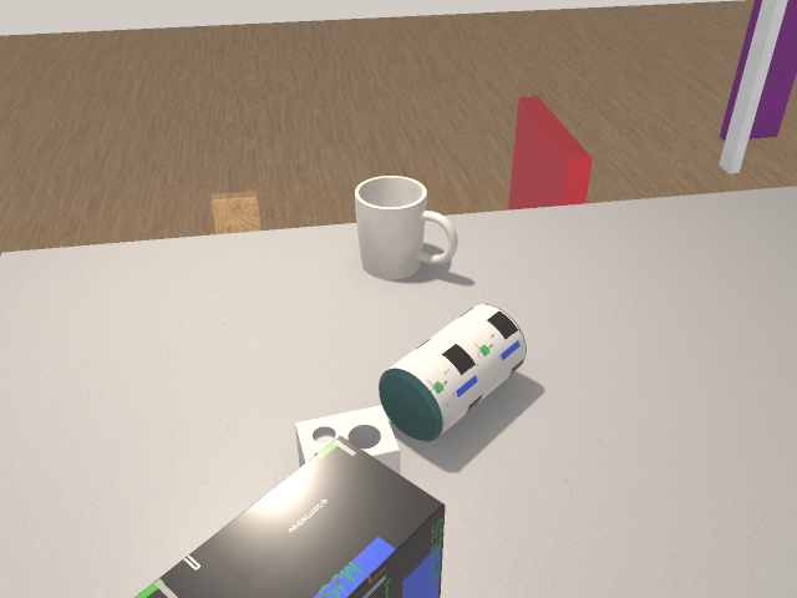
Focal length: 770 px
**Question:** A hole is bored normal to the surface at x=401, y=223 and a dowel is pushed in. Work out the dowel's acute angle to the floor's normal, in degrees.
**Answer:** 88 deg

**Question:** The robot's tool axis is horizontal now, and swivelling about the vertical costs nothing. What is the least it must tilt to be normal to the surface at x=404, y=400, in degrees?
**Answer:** 0 deg

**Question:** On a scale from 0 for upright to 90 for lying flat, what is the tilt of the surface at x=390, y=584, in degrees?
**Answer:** 0 deg

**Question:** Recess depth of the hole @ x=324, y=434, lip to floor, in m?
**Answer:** 0.007 m

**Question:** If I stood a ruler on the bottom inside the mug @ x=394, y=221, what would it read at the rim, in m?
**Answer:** 0.081 m

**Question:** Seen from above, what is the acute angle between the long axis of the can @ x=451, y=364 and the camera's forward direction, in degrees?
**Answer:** 42 deg

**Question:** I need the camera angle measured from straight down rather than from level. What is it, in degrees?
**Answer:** 54 deg

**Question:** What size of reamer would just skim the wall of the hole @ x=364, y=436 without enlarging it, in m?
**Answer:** 0.024 m

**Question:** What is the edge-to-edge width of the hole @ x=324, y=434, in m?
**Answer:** 0.017 m

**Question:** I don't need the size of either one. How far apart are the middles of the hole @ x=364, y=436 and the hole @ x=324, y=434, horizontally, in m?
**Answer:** 0.029 m

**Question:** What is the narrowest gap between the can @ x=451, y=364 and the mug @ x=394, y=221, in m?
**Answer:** 0.109 m

